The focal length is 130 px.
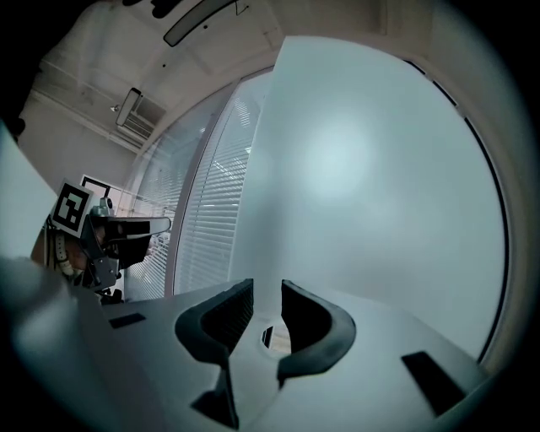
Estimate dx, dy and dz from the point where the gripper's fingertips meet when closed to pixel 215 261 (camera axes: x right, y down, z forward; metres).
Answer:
(-0.169, 0.098, 0.286)

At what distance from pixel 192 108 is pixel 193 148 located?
88.6cm

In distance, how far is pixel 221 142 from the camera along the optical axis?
1.773ft

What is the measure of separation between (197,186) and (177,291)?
47.3cm

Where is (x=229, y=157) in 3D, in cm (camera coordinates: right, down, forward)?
(-15.8, -24.3, 48.4)

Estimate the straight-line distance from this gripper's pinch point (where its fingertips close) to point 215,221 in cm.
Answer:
37.2

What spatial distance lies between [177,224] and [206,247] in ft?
0.72

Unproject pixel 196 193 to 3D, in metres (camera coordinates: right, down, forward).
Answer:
(-0.320, -0.100, 0.514)

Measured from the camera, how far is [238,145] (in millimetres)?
482

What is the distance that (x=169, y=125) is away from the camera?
1.21m

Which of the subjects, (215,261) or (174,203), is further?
(174,203)

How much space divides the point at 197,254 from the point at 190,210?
0.651 ft

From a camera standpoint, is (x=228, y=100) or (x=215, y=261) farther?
(x=228, y=100)

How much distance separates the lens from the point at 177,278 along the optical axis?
44.3 centimetres

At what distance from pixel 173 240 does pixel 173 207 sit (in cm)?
18.6

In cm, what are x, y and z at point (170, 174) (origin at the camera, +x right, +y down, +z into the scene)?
(-63.8, -27.5, 68.9)

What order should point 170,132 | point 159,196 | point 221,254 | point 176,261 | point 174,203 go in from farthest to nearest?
point 170,132 > point 159,196 > point 174,203 > point 176,261 > point 221,254

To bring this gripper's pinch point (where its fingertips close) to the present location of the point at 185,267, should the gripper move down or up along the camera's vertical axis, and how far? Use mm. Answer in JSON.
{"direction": "down", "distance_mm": 160}

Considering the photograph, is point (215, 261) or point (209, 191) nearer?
point (215, 261)

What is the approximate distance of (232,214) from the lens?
1.336ft

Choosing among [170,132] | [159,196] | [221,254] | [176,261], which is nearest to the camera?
[221,254]

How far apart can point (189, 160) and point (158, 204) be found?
366 millimetres

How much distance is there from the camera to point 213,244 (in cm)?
41.1

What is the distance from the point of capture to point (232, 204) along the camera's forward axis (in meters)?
0.42

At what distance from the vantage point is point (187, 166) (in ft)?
1.99

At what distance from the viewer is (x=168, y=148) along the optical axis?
0.89m
